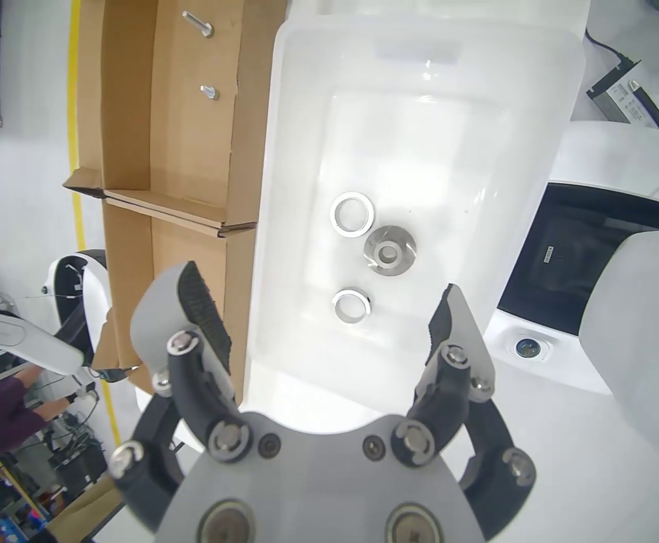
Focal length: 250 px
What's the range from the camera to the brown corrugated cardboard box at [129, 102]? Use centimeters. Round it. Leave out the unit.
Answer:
31
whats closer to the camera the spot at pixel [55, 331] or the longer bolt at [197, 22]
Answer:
longer bolt at [197, 22]
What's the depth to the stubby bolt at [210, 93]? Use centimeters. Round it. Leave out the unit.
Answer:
29
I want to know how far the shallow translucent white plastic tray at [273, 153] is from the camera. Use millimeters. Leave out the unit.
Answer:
293
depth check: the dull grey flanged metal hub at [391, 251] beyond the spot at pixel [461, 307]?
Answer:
Yes.
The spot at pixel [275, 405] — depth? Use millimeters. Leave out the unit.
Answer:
407
